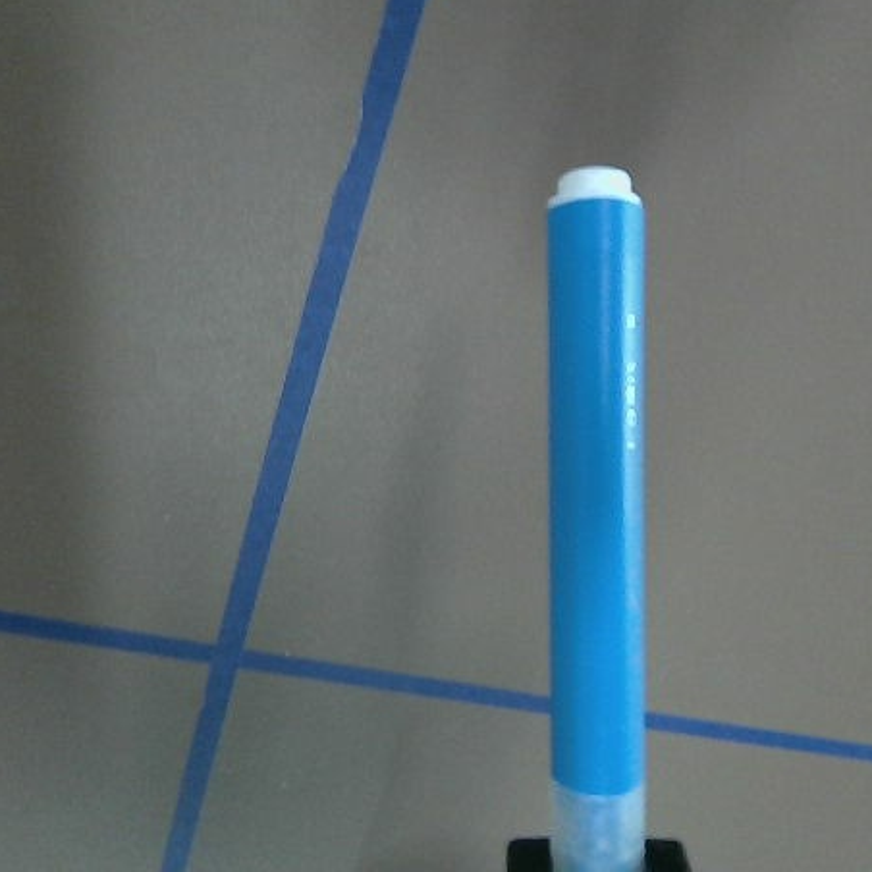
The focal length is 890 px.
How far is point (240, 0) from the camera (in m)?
0.24
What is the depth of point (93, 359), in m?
0.28
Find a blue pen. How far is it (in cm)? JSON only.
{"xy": [597, 220], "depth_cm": 12.3}
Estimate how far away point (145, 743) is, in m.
0.35
